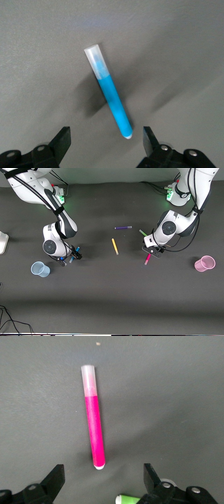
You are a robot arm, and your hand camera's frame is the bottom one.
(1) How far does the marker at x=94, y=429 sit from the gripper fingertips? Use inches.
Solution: Something like 2.1 inches.
